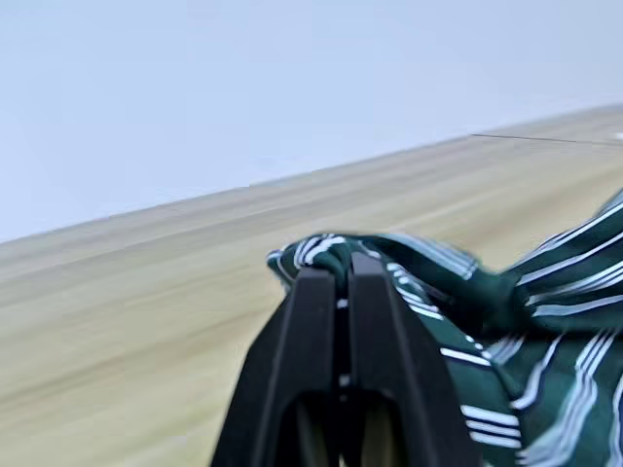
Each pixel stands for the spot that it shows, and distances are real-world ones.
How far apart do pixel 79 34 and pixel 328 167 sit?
0.512 metres

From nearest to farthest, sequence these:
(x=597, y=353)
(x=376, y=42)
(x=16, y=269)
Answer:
(x=597, y=353) < (x=16, y=269) < (x=376, y=42)

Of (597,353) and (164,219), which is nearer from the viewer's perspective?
(597,353)

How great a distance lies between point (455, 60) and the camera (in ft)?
2.332

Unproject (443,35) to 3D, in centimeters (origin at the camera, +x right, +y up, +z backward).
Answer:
(28.9, 49.4, -67.9)

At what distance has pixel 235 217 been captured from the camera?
0.556m

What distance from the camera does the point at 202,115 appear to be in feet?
1.922

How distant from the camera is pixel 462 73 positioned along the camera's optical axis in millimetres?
731

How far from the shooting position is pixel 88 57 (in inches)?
19.41

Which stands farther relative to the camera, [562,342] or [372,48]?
[372,48]

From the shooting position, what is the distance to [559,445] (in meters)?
0.145

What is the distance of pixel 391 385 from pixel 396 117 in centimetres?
78.0

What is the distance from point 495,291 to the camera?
0.170 metres

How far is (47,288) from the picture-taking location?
392 millimetres

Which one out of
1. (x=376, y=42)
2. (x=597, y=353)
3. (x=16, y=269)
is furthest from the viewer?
(x=376, y=42)

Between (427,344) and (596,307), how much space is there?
7.51 inches

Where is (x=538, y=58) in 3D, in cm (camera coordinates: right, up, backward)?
(59.8, 51.8, -79.0)

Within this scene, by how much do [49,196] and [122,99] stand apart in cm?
22.8

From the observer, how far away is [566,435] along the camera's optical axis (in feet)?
0.484

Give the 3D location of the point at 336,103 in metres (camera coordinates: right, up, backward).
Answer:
(0.042, 0.330, -0.664)

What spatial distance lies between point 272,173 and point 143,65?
0.298 m

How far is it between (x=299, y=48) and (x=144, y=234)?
47.5 cm

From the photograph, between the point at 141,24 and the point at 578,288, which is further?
the point at 141,24
